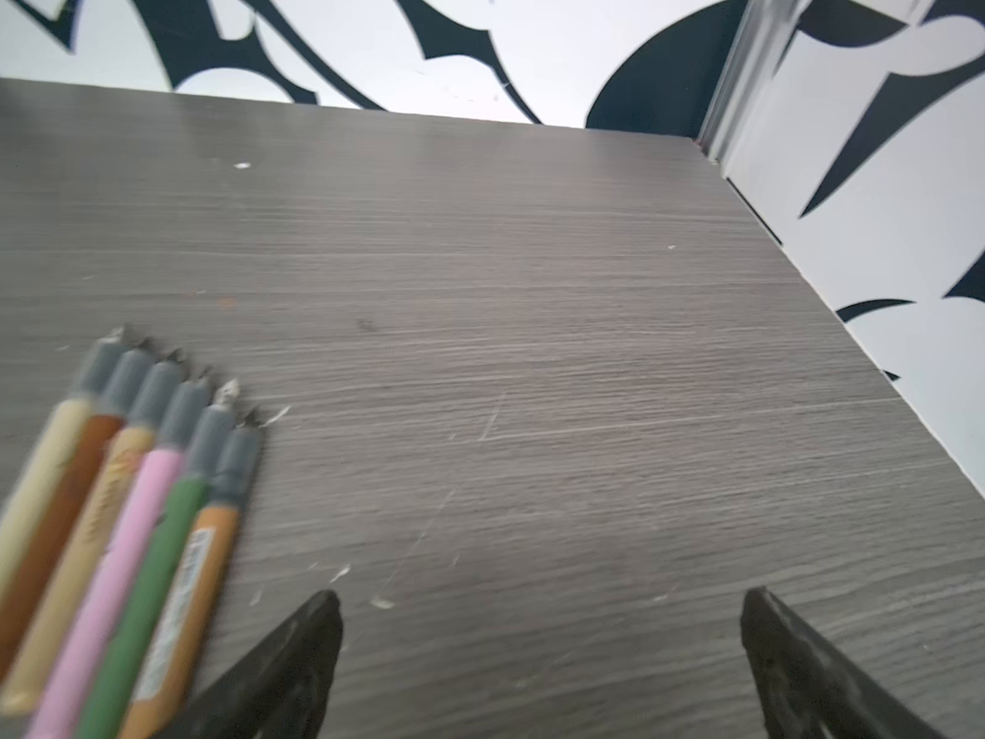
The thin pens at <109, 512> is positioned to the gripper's left.
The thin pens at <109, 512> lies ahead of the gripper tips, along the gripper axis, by 4.1 cm.
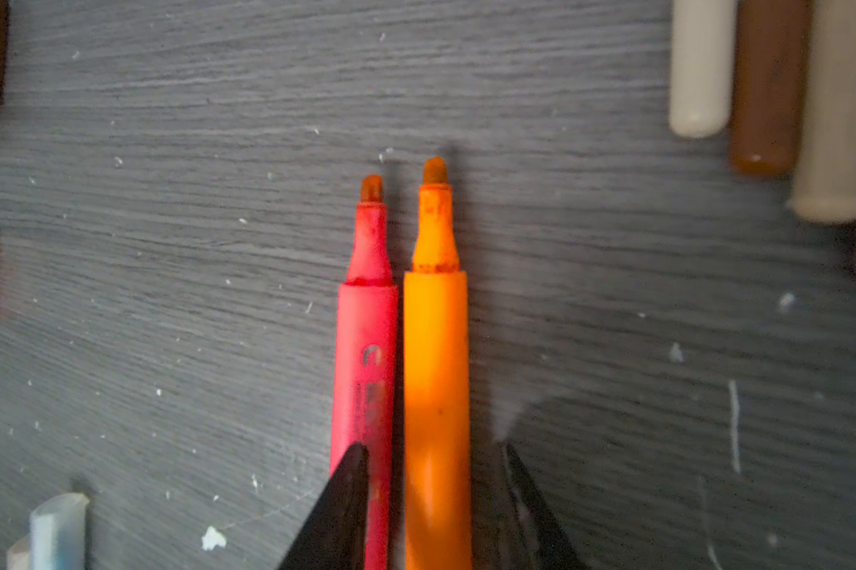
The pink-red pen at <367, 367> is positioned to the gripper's left.
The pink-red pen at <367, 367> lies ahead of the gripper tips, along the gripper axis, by 1.1 cm.
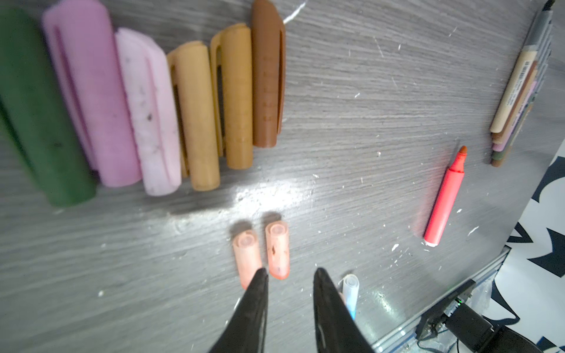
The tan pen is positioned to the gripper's right.
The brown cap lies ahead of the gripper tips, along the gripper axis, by 3.3 cm.
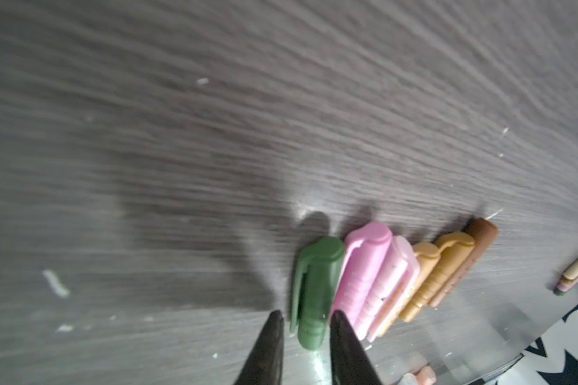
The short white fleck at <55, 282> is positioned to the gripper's left.
